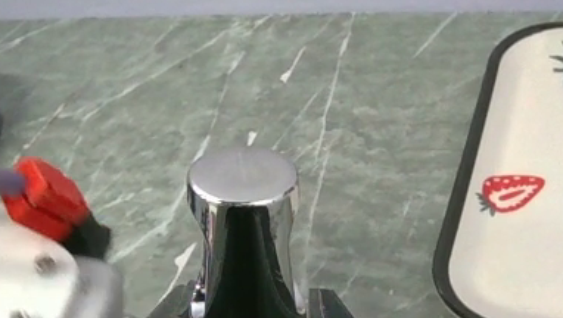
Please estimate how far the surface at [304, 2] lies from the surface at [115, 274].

roughly 0.471 meters

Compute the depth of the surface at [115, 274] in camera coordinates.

roughly 0.190 meters

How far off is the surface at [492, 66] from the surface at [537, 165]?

roughly 0.093 meters

